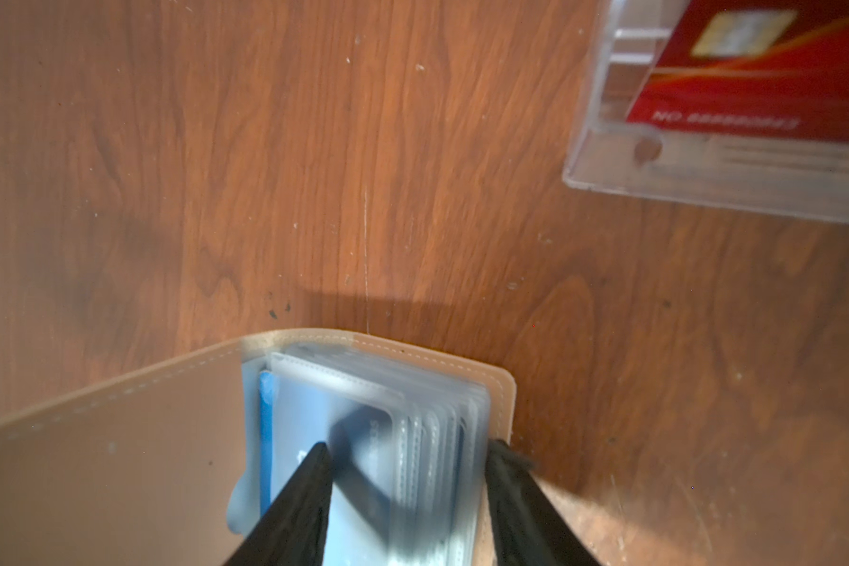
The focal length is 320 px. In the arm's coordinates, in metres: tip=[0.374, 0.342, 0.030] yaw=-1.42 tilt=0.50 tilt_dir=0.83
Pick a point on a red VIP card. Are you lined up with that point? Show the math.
Red VIP card: at (765, 68)
Where the gripper would land: (415, 462)
Offset right in the image ≈ 0.069 m
Offset up in the image ≈ 0.090 m
Image right, in the arm's axes = (cos(yaw), sin(yaw)) = (cos(-1.42), sin(-1.42)) = (0.150, -0.989)
Image up, in the arm's axes = (-sin(yaw), cos(yaw)) = (0.989, 0.150)
Move = offset right × image right + offset up × image up = 0.069 × (0.150, -0.989) + 0.090 × (0.989, 0.150) = (0.099, -0.055) m
New position = tip + move = (0.374, 0.342) + (0.099, -0.055) = (0.473, 0.287) m
Length of the move = √(0.099² + (-0.055)²) = 0.113 m
Lined up (within 0.02 m)? 0.113 ≥ 0.02, so no
